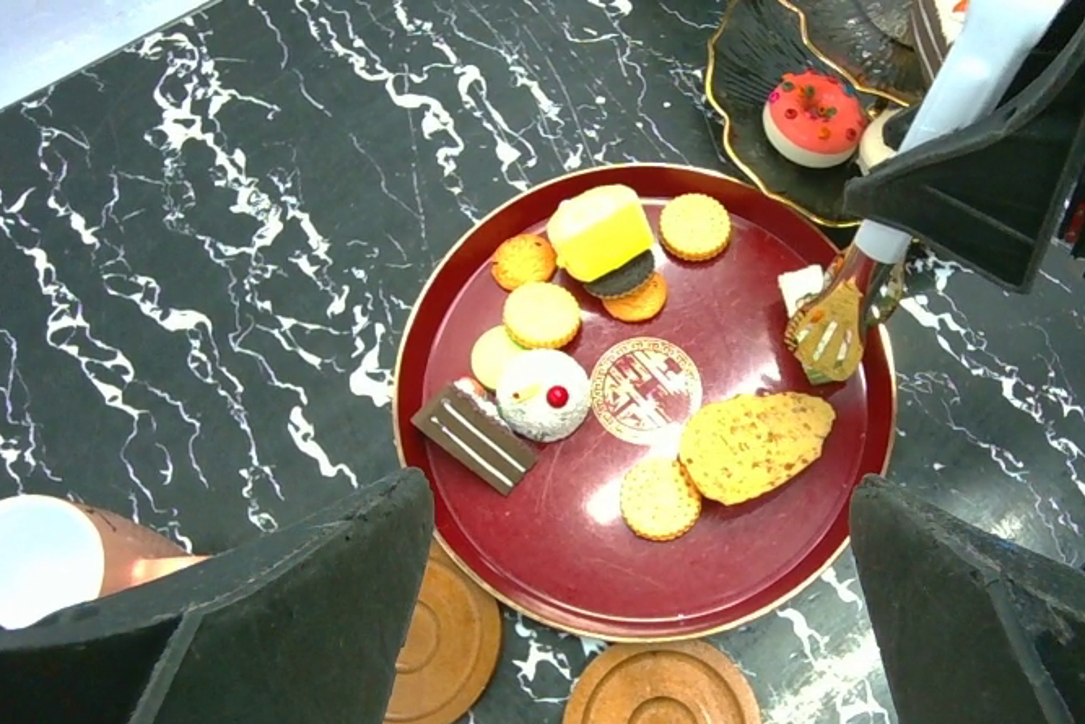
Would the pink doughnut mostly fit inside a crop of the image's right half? yes
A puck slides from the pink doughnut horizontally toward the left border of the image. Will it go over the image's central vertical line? yes
